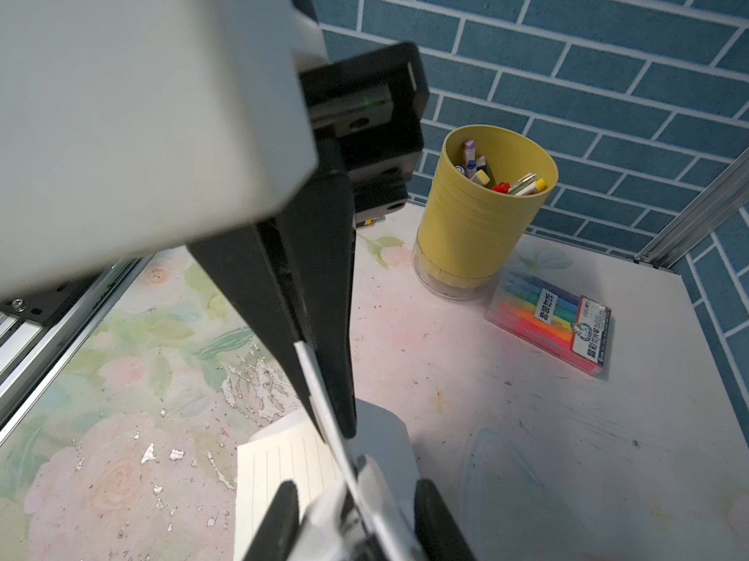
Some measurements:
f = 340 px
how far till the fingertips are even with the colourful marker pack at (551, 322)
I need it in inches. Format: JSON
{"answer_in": 12.5}
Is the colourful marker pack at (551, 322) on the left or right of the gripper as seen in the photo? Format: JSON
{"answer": "right"}
